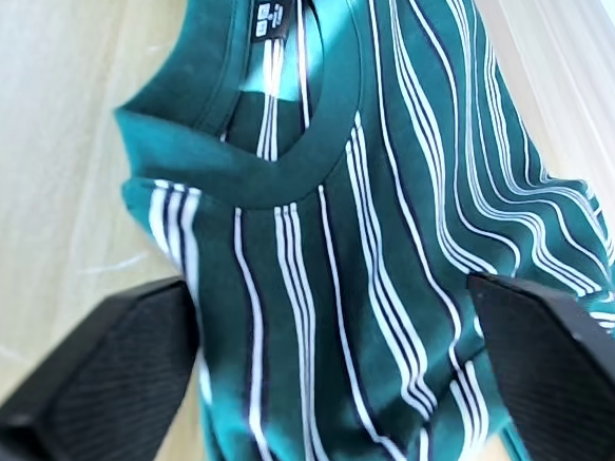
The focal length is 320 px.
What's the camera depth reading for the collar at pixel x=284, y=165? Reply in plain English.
Seen from the camera, the collar at pixel x=284, y=165 lies at a depth of 0.123 m.
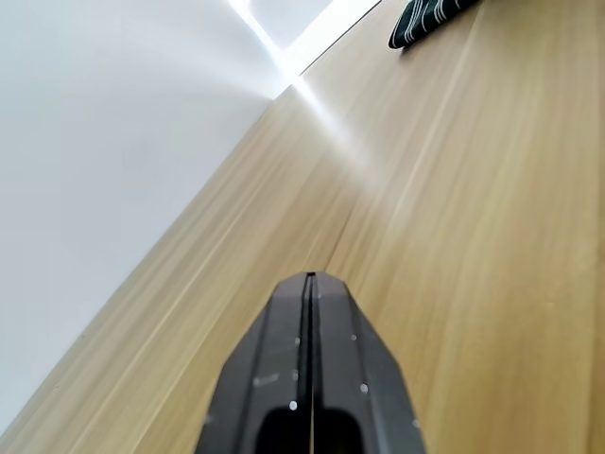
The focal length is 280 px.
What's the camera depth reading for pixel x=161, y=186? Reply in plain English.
Seen from the camera, pixel x=161, y=186 lies at a depth of 0.686 m.
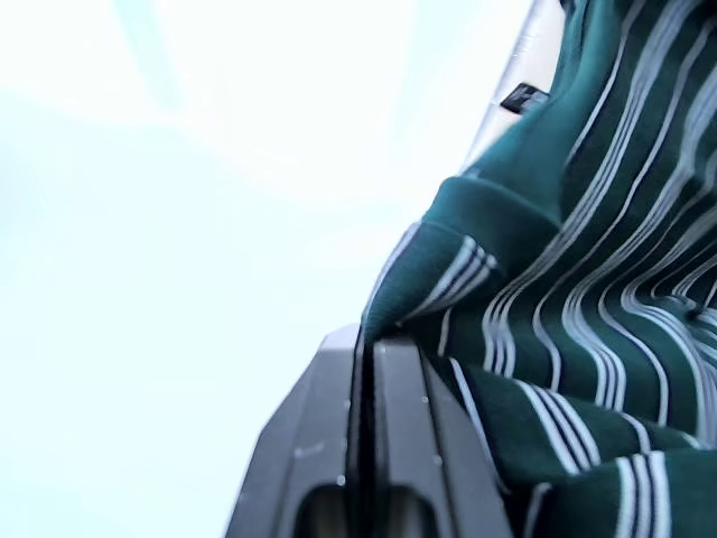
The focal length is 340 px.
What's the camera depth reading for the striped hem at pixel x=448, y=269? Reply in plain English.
Seen from the camera, the striped hem at pixel x=448, y=269 lies at a depth of 0.086 m.
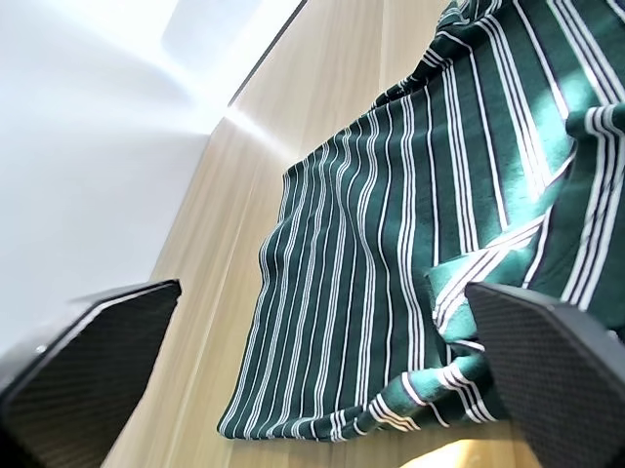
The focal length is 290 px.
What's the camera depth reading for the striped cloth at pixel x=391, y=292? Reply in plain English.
Seen from the camera, the striped cloth at pixel x=391, y=292 lies at a depth of 0.181 m.
